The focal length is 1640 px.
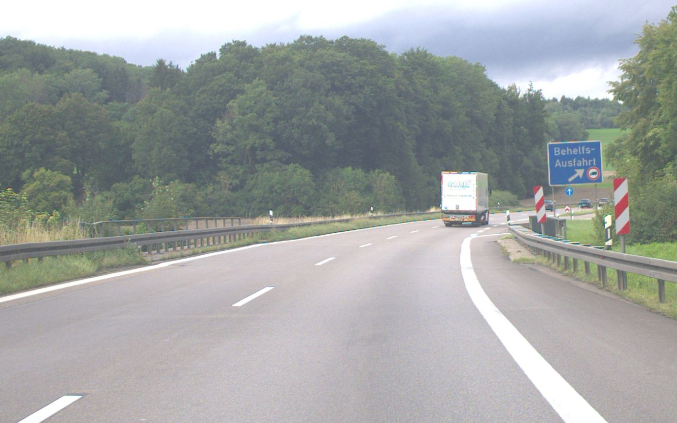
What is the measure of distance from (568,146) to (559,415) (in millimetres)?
64500

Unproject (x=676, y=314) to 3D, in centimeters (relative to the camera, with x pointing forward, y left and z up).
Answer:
(2328, -483, -146)

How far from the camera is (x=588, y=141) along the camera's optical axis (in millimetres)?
75680

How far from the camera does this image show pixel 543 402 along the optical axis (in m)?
12.9

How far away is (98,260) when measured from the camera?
35149 millimetres

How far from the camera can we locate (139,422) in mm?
11375

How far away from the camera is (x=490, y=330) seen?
20.5 metres

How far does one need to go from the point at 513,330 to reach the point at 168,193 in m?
48.8

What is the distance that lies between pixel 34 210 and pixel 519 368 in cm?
2706

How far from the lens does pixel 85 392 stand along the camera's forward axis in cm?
1329

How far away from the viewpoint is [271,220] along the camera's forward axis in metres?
73.0

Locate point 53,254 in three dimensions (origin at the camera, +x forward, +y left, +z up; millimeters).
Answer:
(32767, 5681, -845)

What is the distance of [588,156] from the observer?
75.7 m

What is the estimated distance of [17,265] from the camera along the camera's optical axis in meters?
29.4

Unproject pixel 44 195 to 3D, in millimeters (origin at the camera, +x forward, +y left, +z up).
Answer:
(40902, 7300, 397)
